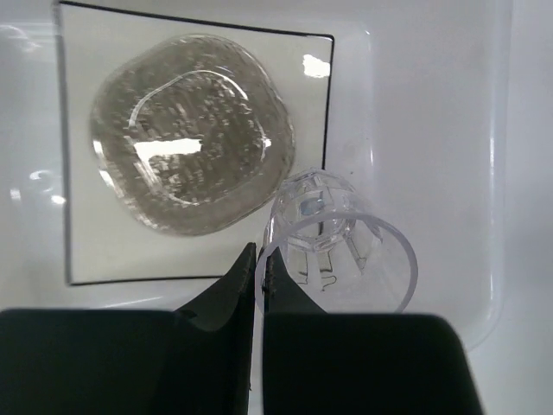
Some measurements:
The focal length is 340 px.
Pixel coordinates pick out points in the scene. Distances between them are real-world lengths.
[INFO] the spot at pixel (500, 260) to the spot at pixel (428, 223) dist: 5 inches
[INFO] round greyish dish in frame: True
[INFO] larger camera distance the spot at pixel (550, 156) or the spot at pixel (231, 104): The spot at pixel (550, 156)
